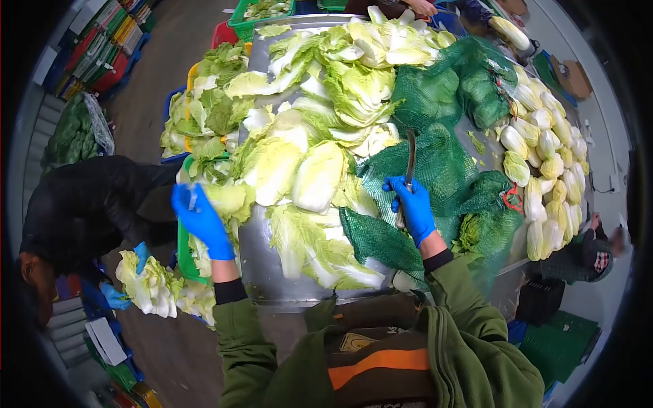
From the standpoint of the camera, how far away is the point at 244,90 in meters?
0.595

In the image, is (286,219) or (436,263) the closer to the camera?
(436,263)

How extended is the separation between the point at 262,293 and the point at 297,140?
481mm

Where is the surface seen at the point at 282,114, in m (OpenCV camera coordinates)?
(-0.120, -0.236, 0.555)

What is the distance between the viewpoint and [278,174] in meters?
0.567

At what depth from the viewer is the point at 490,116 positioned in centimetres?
54.6

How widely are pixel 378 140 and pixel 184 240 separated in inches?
35.61

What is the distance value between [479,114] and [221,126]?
1000 millimetres

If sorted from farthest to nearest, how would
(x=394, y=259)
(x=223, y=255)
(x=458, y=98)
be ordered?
(x=458, y=98)
(x=394, y=259)
(x=223, y=255)

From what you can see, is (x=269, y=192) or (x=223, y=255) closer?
(x=223, y=255)

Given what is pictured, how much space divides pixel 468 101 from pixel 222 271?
92.0 cm

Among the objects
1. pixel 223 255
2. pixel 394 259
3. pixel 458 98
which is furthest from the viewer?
pixel 458 98

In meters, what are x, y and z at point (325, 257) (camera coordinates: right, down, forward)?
(0.000, 0.165, 0.559)

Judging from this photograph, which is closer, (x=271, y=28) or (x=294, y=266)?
(x=294, y=266)

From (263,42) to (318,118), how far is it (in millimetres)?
460

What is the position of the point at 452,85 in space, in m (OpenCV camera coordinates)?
(0.478, -0.420, 0.588)

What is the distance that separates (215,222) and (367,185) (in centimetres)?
42.4

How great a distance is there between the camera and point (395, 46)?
551 millimetres

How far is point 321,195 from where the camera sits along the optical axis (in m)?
0.514

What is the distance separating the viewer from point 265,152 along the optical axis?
558 mm

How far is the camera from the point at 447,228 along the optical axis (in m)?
0.564

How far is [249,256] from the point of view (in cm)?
58.4

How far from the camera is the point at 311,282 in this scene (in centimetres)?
56.1
